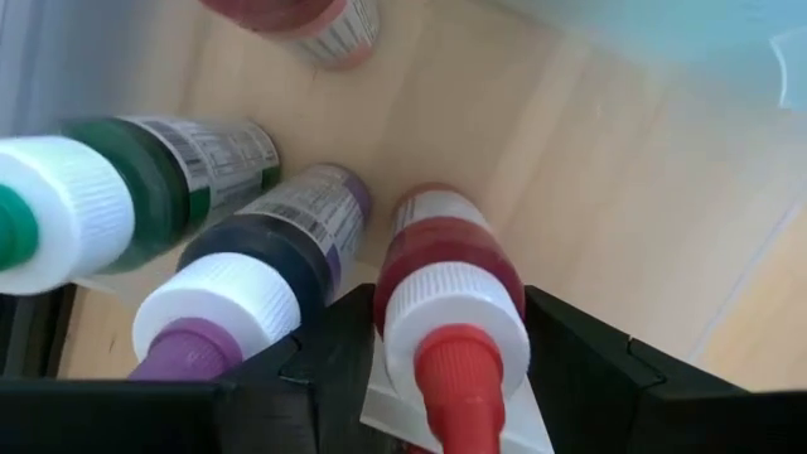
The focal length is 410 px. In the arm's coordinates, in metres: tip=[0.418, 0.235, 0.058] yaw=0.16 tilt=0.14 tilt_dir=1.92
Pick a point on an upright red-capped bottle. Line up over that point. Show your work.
Upright red-capped bottle: at (449, 296)
Where the gripper would land: (444, 302)
Offset right in the picture ≈ -0.002 m
Offset up in the picture ≈ 0.015 m
Picture right, in the arm's axes = (cos(yaw), sin(yaw)) = (cos(0.16), sin(0.16)) = (0.987, 0.159)
Picture up, in the arm's axes = (-sin(yaw), cos(yaw)) = (-0.159, 0.987)
Move = offset right × picture right + offset up × picture up = -0.002 × (0.987, 0.159) + 0.015 × (-0.159, 0.987) = (-0.004, 0.014) m
Target = tip + move = (0.418, 0.235) + (-0.004, 0.014) = (0.414, 0.249) m
Distance to move = √((-0.004)² + 0.014²) = 0.015 m
Already lined up (within 0.02 m)? 0.015 < 0.02, so yes
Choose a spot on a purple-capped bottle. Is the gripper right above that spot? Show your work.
Purple-capped bottle: at (259, 273)
Where the gripper would land: (444, 302)
Offset right in the picture ≈ -0.037 m
Offset up in the picture ≈ 0.018 m
Picture right, in the arm's axes = (cos(yaw), sin(yaw)) = (cos(0.16), sin(0.16)) = (0.987, 0.159)
Picture up, in the arm's axes = (-sin(yaw), cos(yaw)) = (-0.159, 0.987)
Move = offset right × picture right + offset up × picture up = -0.037 × (0.987, 0.159) + 0.018 × (-0.159, 0.987) = (-0.039, 0.012) m
Target = tip + move = (0.418, 0.235) + (-0.039, 0.012) = (0.379, 0.247) m
Distance to move = √((-0.039)² + 0.012²) = 0.041 m
Lined up (within 0.02 m)? 0.041 ≥ 0.02, so no
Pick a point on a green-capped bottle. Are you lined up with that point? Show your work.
Green-capped bottle: at (120, 189)
Where the gripper would land: (444, 302)
Offset right in the picture ≈ -0.063 m
Offset up in the picture ≈ 0.034 m
Picture right, in the arm's axes = (cos(yaw), sin(yaw)) = (cos(0.16), sin(0.16)) = (0.987, 0.159)
Picture up, in the arm's axes = (-sin(yaw), cos(yaw)) = (-0.159, 0.987)
Move = offset right × picture right + offset up × picture up = -0.063 × (0.987, 0.159) + 0.034 × (-0.159, 0.987) = (-0.068, 0.024) m
Target = tip + move = (0.418, 0.235) + (-0.068, 0.024) = (0.350, 0.259) m
Distance to move = √((-0.068)² + 0.024²) = 0.072 m
Lined up (within 0.02 m)? 0.072 ≥ 0.02, so no
